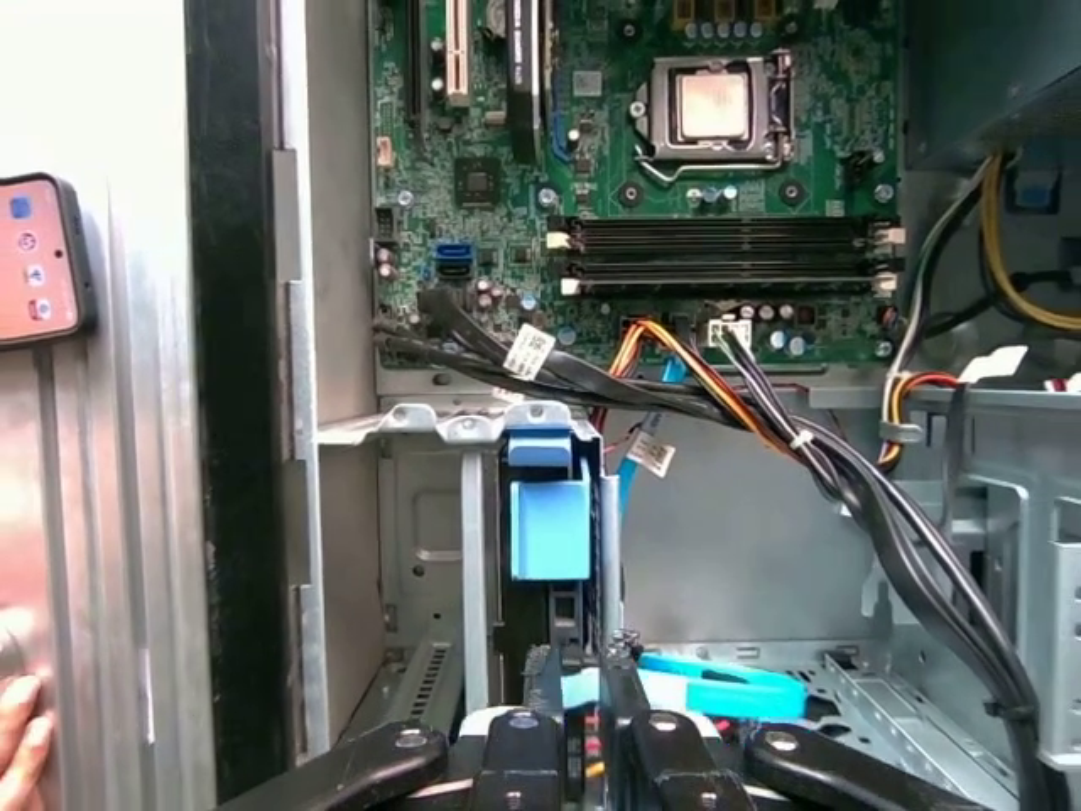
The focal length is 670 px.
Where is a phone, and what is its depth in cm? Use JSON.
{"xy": [46, 296], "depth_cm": 31.8}
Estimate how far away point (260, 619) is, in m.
0.16
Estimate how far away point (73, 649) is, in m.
0.34
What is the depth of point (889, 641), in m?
0.33
